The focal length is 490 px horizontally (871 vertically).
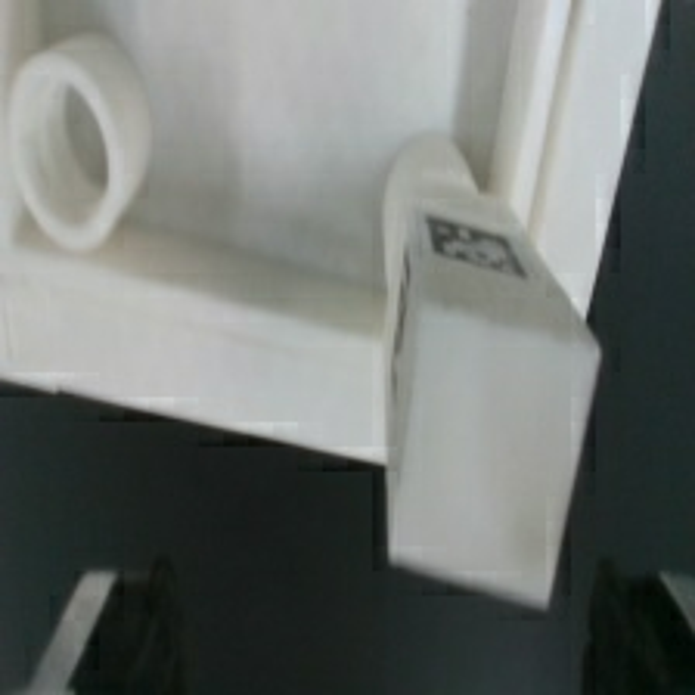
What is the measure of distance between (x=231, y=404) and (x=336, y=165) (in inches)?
2.32

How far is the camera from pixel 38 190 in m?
0.151

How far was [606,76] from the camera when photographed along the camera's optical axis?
0.456 feet

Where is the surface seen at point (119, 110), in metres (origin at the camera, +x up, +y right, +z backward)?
(0.039, -0.070, -0.148)

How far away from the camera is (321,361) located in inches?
6.41

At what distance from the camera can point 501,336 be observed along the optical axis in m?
0.085

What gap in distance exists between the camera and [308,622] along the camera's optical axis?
227mm

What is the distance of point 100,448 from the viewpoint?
20.3 centimetres

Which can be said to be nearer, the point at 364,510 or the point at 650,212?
the point at 650,212

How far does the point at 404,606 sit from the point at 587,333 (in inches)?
6.08

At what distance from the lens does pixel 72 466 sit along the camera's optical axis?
0.205m

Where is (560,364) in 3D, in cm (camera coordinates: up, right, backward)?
(-0.2, 3.6, -8.5)

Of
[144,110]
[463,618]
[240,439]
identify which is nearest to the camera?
[144,110]

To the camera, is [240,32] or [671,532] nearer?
[240,32]

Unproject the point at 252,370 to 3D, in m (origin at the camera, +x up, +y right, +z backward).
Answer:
(-0.005, -0.033, -0.163)

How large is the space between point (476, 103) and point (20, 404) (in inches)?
7.42

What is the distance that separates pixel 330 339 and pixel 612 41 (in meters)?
0.095

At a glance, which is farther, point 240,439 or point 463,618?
point 463,618

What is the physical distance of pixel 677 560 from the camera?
219 millimetres

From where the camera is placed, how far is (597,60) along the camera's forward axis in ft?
0.453

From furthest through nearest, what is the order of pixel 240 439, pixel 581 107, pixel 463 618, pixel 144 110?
pixel 463 618, pixel 240 439, pixel 144 110, pixel 581 107

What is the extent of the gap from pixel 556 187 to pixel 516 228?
0.028 meters

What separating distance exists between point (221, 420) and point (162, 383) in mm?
20
